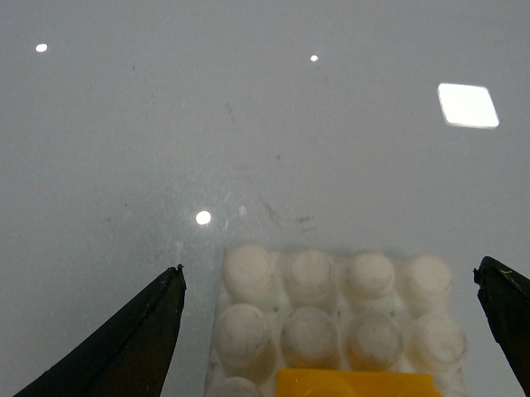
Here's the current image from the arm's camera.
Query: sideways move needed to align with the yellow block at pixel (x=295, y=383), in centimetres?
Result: From here, 0.6 cm to the left.
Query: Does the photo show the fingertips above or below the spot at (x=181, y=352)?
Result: The fingertips appear above the spot at (x=181, y=352) in the photo.
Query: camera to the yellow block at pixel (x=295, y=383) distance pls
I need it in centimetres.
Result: About 12.3 cm.
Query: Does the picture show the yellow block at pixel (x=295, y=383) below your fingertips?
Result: Yes.
